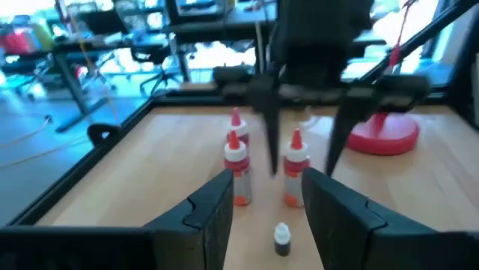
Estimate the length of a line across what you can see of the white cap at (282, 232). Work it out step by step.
Actual size ≈ 2.6 cm
Endpoints: (282, 222), (282, 244)
Apparent size = 244 - 222 = 22 px
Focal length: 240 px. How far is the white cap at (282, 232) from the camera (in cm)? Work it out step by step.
Distance from the camera = focal length * actual size / apparent size = 240 * 2.6 / 22 = 28.4 cm
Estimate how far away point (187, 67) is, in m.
2.198
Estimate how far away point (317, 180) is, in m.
0.091
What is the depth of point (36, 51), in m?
2.015
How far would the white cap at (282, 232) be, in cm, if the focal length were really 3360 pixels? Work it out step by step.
Distance from the camera = focal length * actual size / apparent size = 3360 * 2.6 / 22 = 397.1 cm
